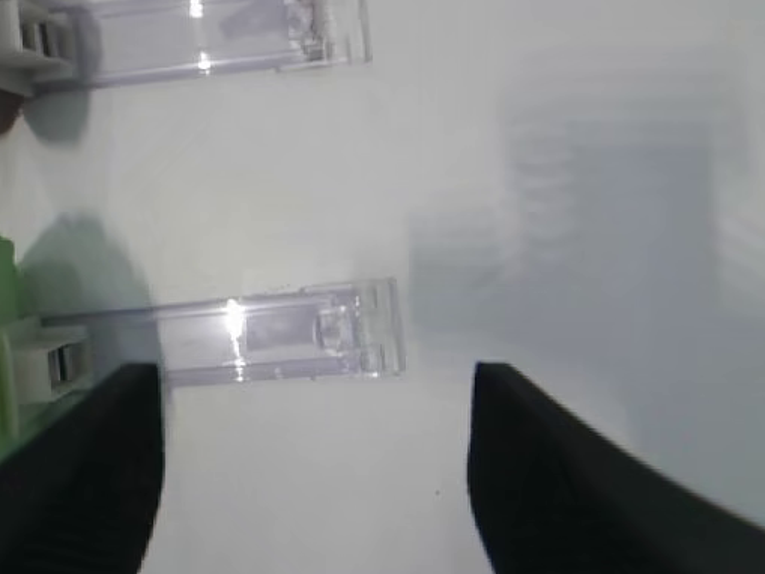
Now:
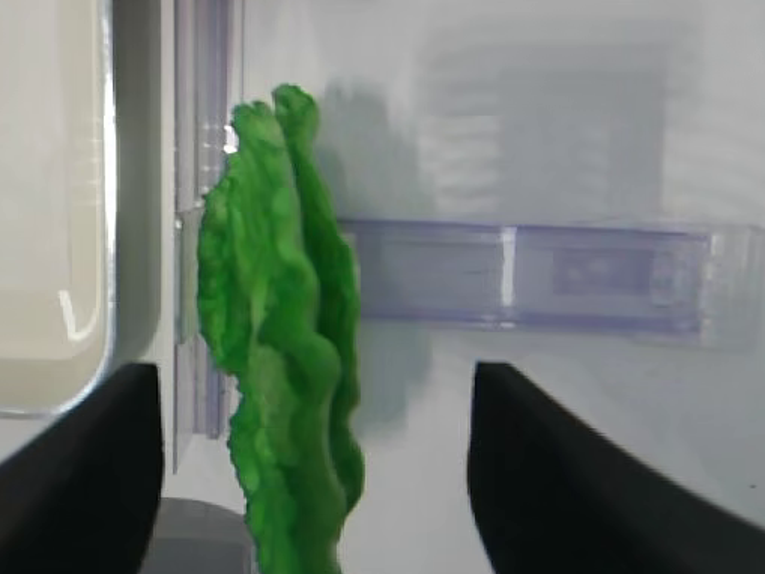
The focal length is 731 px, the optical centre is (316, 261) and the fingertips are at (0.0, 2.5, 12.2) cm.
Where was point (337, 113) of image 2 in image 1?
[66, 236]
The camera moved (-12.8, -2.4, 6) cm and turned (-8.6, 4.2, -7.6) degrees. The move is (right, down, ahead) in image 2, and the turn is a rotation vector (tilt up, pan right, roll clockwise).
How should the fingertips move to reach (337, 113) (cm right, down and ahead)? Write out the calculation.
In image 1: (66, 236)
Lens distortion: small
Corrected for the turn = (66, 236) rotated by (8.6, -4.2, 7.6) degrees = (12, 84)
Disparity in x = 12 - 337 = -325 px
Pixels from centre = 12 - 316 = -304 px
Depth = (focal length * move right - pixels from centre * move ahead) / disparity = (731 * (-12.8) - (-304) * 6) / (-325) = (-9356.8 - (-1824)) / (-325) = -7532.8 / (-325) = 23.2 cm
Right of the camera = (x - centre x) * depth / focal length = (337 - 316) * 23.2 / 731 = 0.7 cm
Down from the camera = (y - centre y) * depth / focal length = (113 - 261) * 23.2 / 731 = -4.7 cm
Offset = (right, down, depth) - fingertips = (0.7, -4.7, 23.2) - (0.0, 2.5, 12.2) = (0.7, -7.2, 11.0) cm
Would closing now pinch that exact spot? no
